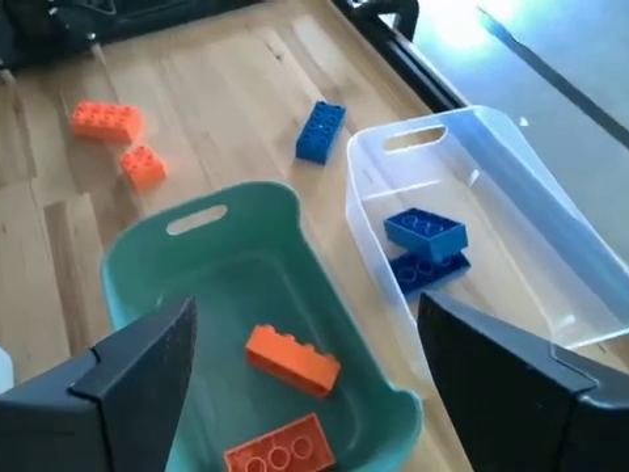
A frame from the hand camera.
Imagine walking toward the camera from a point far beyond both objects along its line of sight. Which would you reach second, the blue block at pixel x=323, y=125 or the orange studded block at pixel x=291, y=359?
The orange studded block
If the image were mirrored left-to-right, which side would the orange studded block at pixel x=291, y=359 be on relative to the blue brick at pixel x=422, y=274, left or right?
Right
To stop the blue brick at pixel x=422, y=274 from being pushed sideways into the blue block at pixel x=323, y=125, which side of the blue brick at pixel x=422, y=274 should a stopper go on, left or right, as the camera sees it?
Left
